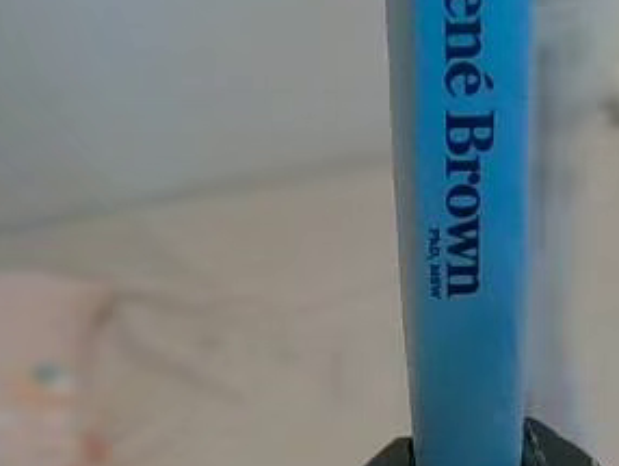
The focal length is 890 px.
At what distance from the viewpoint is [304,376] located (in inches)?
35.64

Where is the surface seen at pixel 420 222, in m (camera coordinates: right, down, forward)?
(0.010, -0.001, 0.082)

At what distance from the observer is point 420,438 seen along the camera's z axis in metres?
0.090

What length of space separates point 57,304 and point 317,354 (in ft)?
0.937

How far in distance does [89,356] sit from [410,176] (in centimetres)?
96.2

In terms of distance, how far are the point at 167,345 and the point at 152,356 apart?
0.071 ft

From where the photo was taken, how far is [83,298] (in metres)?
1.037

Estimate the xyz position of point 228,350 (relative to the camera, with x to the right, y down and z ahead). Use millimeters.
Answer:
(-87, 128, 968)

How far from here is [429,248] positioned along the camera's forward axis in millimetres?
82

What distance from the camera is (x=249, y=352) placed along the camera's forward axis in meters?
0.957

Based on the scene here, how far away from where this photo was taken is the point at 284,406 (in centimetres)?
86.9

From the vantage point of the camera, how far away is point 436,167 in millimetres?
79

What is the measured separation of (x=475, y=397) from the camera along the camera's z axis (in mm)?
87

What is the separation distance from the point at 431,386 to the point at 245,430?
784mm

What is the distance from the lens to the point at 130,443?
86.4 cm

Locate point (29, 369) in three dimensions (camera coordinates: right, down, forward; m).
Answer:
(-0.256, 0.127, 0.832)
